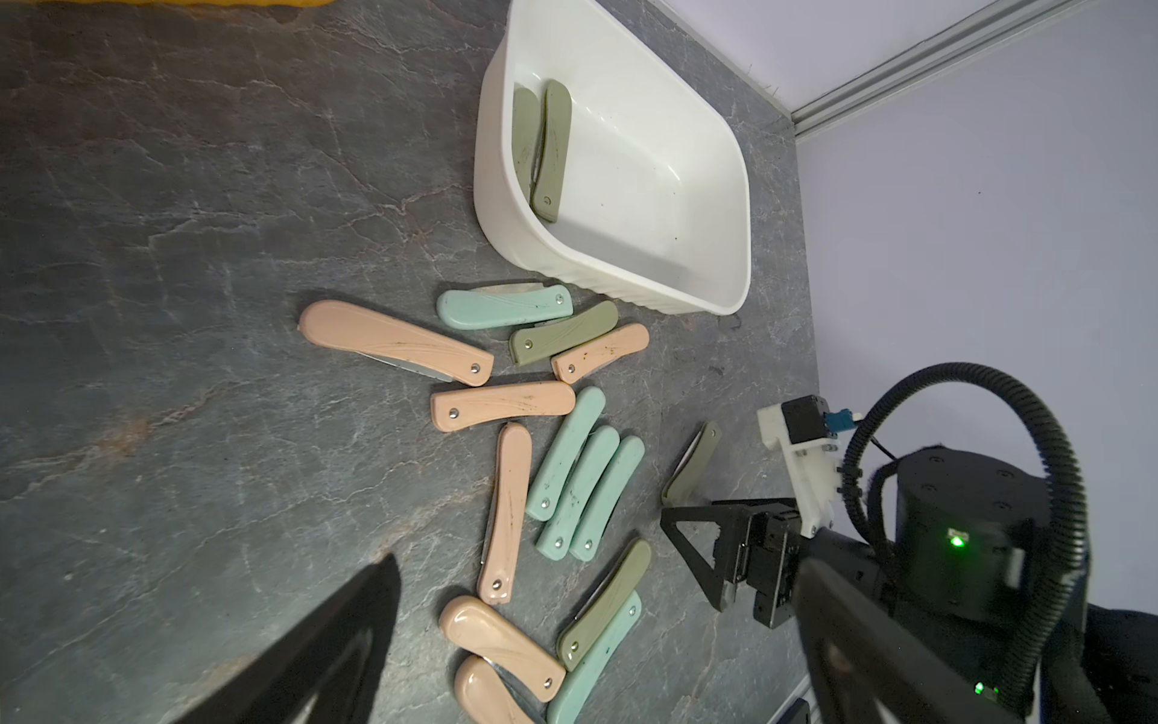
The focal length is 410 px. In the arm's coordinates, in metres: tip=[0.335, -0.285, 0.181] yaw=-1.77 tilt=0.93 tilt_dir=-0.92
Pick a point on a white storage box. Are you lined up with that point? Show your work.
White storage box: at (649, 237)
Spot straight below the gripper: (382, 502)
Offset right in the picture: about 0.210 m
Offset up in the picture: about 0.198 m
Picture right, in the arm's axes = (cos(yaw), sin(yaw)) = (cos(-1.77), sin(-1.77)) = (-0.198, -0.980)
Picture up, in the arm's axes = (-sin(yaw), cos(yaw)) = (0.980, -0.198)
Move = offset right * picture right + offset up * picture up = 0.210 * (-0.198, -0.980) + 0.198 * (0.980, -0.198) = (0.152, -0.245) m
Target = tip + move = (0.335, -0.285) + (0.152, -0.245) = (0.487, -0.530) m
Distance to move = sqrt(0.152^2 + (-0.245)^2) = 0.288 m
Lined up (within 0.02 m)? 0.288 >= 0.02, so no
